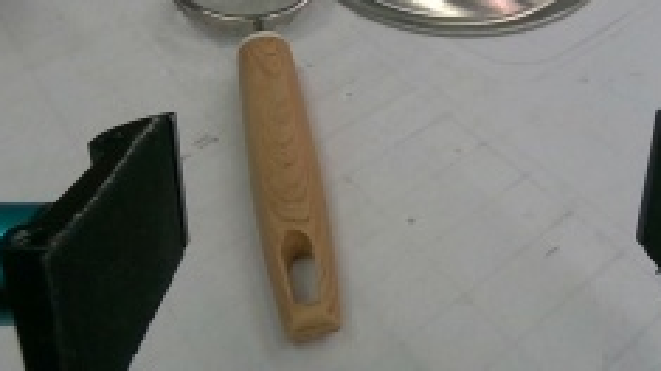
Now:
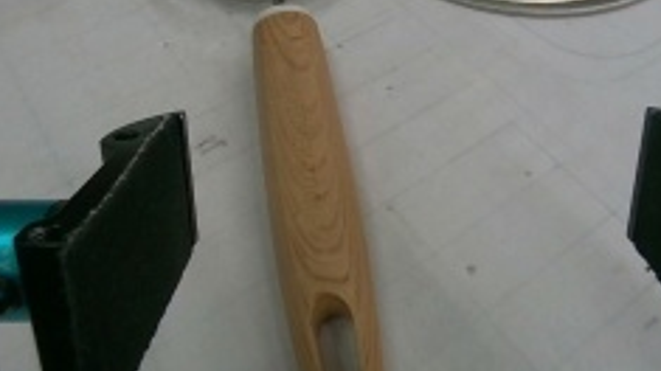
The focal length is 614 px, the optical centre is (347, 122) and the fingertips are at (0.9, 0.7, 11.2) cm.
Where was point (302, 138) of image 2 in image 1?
[274, 124]
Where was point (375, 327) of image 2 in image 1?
[332, 258]
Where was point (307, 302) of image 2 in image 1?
[278, 238]
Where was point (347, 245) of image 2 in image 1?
[309, 198]
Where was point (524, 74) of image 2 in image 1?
[458, 79]
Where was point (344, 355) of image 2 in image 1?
[308, 281]
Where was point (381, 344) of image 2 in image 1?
[337, 271]
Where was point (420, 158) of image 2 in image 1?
[373, 143]
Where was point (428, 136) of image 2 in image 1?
[380, 127]
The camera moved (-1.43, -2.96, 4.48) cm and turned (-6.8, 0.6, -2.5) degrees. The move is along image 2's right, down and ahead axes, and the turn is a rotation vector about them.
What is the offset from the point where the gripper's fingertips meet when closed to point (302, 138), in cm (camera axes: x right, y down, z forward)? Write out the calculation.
Same point in image 1: (274, 124)
Lens distortion: small
Corrected for the turn = (274, 124) rotated by (6.8, -0.6, 2.5) degrees = (269, 47)
Parallax in y = 47 - 138 = -91 px
Pixels from centre = 47 - 122 = -75 px
Depth = (focal length · move down - pixels from centre · move ahead) / parallax = (614 · (-2.96) - (-75) · 4.48) / (-91) = (-1817.44 - (-336)) / (-91) = -1481.44 / (-91) = 16.3 cm
Right of the camera = (x - centre x) · depth / focal length = (302 - 347) · 16.3 / 614 = -1.2 cm
Down from the camera = (y - centre y) · depth / focal length = (138 - 122) · 16.3 / 614 = 0.4 cm
From the fingertips = (right, down, depth) - fingertips = (-1.2, 0.4, 16.3) - (0.9, 0.7, 11.2) = (-2.1, -0.3, 5.1) cm
Between the fingers? no
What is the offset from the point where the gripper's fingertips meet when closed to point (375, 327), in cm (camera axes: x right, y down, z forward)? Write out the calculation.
Same point in image 1: (332, 258)
Lens distortion: small
Corrected for the turn = (332, 258) rotated by (6.8, -0.6, 2.5) degrees = (322, 182)
Parallax in y = 182 - 327 = -145 px
Pixels from centre = 182 - 122 = 60 px
Depth = (focal length · move down - pixels from centre · move ahead) / parallax = (614 · (-2.96) - 60 · 4.48) / (-145) = (-1817.44 - 268.8) / (-145) = -2086.24 / (-145) = 14.4 cm
Right of the camera = (x - centre x) · depth / focal length = (375 - 347) · 14.4 / 614 = 0.7 cm
Down from the camera = (y - centre y) · depth / focal length = (327 - 122) · 14.4 / 614 = 4.8 cm
From the fingertips = (right, down, depth) - fingertips = (0.7, 4.8, 14.4) - (0.9, 0.7, 11.2) = (-0.2, 4.1, 3.2) cm
Between the fingers? no
